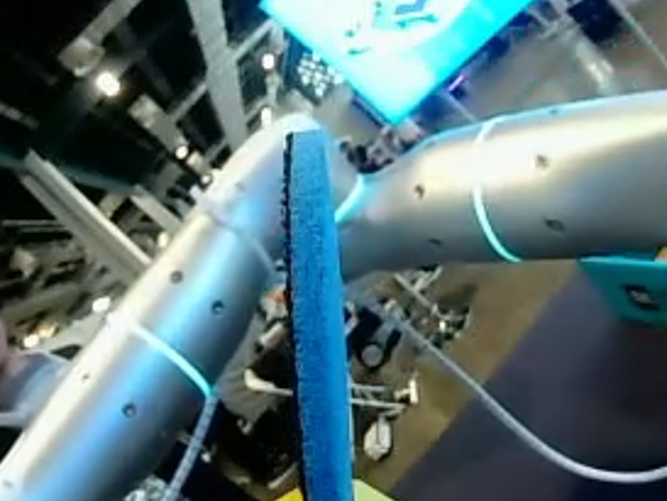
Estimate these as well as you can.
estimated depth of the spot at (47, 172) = 540 centimetres
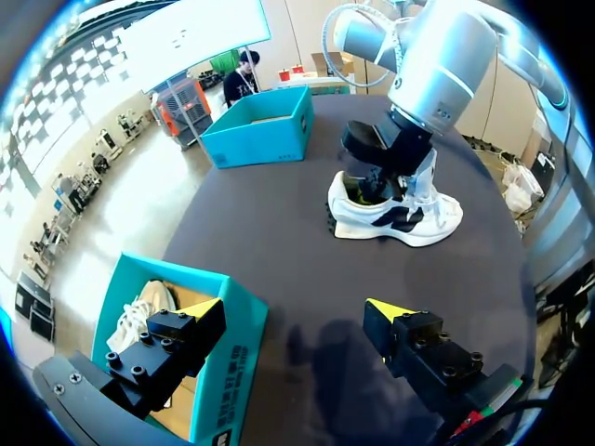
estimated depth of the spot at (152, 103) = 209 centimetres
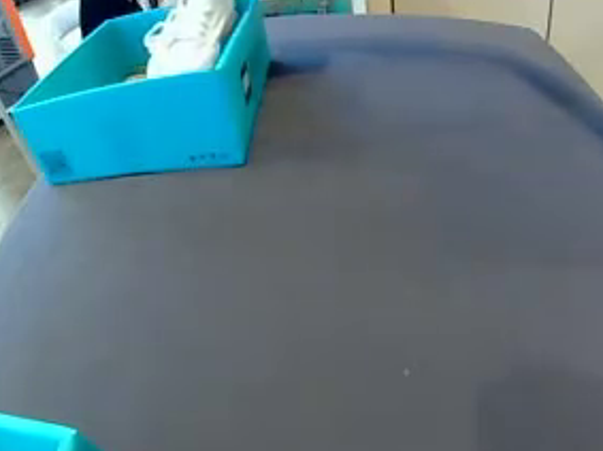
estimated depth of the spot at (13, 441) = 21 centimetres
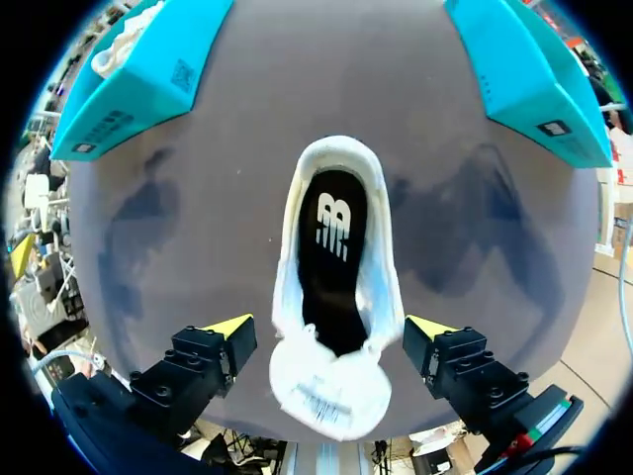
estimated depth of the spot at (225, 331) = 8 centimetres
